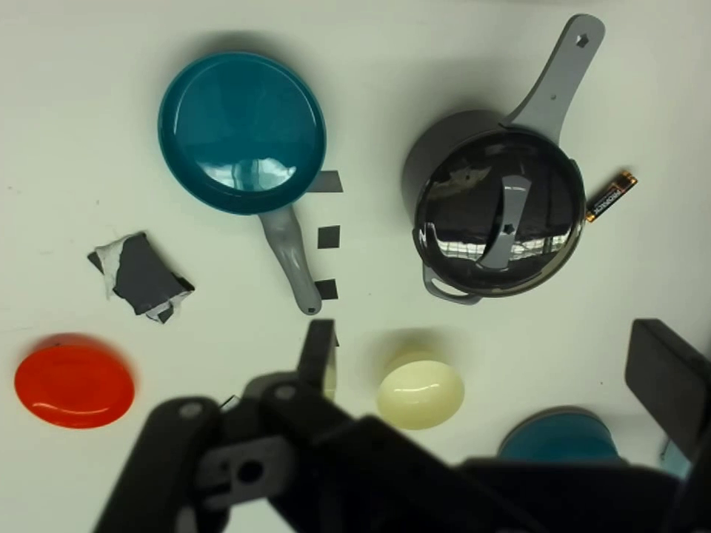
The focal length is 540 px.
How far is pixel [623, 303] away from pixel [703, 501]?
A) 111 cm
B) 73 cm
C) 170 cm
D) 47 cm
=> D
How far is pixel [245, 353] away from pixel [58, 303]?
A) 33 cm
B) 16 cm
=> B
How far is pixel [94, 493] away from pixel [423, 386]?
A) 11 cm
B) 36 cm
C) 20 cm
D) 63 cm
=> B
When you look at this photo, can you tell me which of the two, pixel [703, 501] or pixel [423, 386], is positioned farther away from the camera that took it?
A) pixel [423, 386]
B) pixel [703, 501]
=> A
Distance of pixel [58, 303] from the lens?
A) 66 cm
B) 46 cm
C) 32 cm
D) 22 cm
=> B
Which of pixel [329, 75] and pixel [245, 353] is the camera farther from?
A) pixel [329, 75]
B) pixel [245, 353]
=> B
Let me know whether pixel [623, 303] is farther from the camera than 110 cm.
A) Yes
B) No
=> B
Please report the distance between the lens and pixel [94, 493].
A) 80 cm
B) 56 cm
=> B
